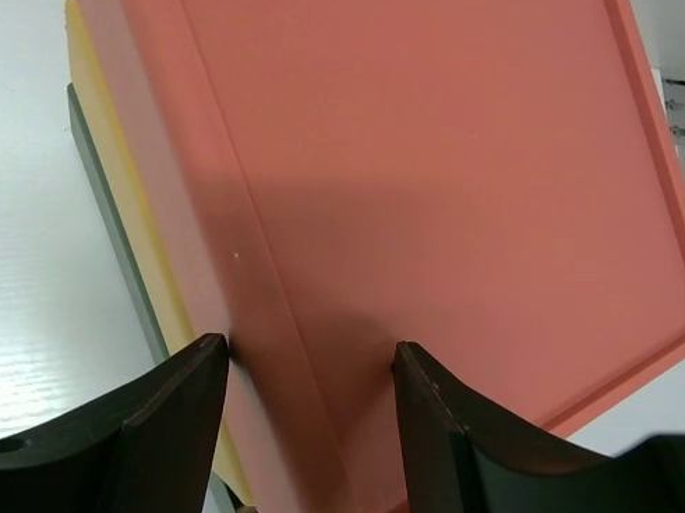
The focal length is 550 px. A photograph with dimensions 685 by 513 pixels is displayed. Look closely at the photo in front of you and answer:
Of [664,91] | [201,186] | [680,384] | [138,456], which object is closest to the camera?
[138,456]

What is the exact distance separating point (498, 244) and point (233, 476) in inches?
4.62

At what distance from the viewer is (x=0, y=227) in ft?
0.99

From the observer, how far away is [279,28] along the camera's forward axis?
148 mm

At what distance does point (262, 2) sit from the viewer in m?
0.15

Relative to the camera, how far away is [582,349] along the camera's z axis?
0.593 feet

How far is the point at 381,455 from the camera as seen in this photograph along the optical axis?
145 mm

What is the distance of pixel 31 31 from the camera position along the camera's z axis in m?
0.32

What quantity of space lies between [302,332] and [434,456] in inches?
2.33

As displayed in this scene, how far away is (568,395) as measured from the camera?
176 millimetres

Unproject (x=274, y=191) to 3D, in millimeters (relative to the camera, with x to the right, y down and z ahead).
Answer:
(-18, -16, 141)

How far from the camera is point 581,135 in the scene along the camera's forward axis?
7.57 inches

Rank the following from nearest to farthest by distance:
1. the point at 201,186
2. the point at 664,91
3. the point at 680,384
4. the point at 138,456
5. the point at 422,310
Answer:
the point at 138,456
the point at 201,186
the point at 422,310
the point at 680,384
the point at 664,91

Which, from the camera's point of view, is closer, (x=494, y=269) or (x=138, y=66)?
(x=138, y=66)

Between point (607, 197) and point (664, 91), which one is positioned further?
point (664, 91)

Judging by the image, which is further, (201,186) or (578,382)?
(578,382)

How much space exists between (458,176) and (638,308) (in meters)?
0.09

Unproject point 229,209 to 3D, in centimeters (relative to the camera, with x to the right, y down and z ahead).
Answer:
(-2.7, -1.1, 13.3)

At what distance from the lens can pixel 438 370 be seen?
0.383 feet

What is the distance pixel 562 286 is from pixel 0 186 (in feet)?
0.97

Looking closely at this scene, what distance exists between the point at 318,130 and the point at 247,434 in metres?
0.09

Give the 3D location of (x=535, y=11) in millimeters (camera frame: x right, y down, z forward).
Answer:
(65, -83, 190)

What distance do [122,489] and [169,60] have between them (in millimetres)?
99
